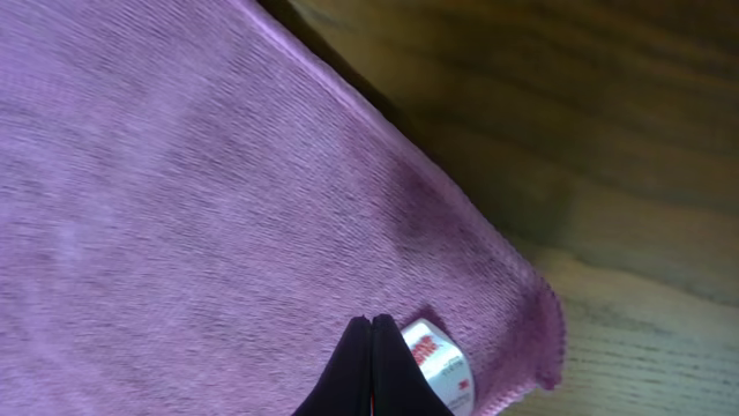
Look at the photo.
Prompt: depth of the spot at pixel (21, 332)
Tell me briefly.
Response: Roughly 0.133 metres.

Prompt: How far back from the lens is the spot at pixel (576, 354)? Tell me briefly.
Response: The spot at pixel (576, 354) sits about 0.137 metres away.

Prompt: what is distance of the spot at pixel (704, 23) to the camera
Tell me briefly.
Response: 0.094 metres from the camera.

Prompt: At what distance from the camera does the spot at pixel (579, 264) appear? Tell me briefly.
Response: 0.122 metres or so.

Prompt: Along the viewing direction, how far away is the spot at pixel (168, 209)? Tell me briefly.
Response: About 0.114 metres from the camera.

